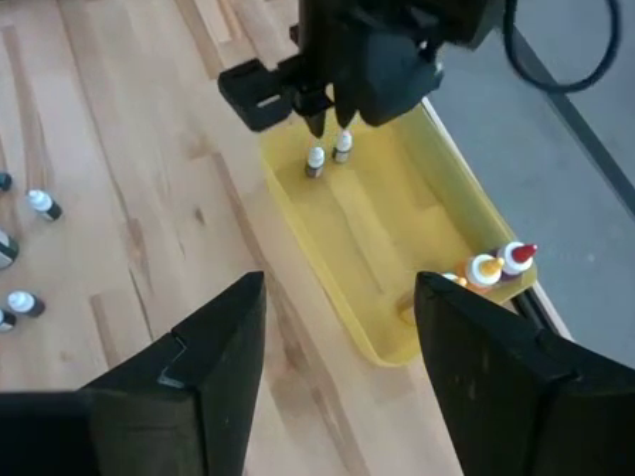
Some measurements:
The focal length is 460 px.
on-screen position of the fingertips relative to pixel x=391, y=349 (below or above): above
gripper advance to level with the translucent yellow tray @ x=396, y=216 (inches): 15
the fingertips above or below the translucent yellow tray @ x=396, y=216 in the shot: below
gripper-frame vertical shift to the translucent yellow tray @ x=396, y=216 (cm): 13 down
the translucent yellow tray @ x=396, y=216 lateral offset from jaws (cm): 9 to the right
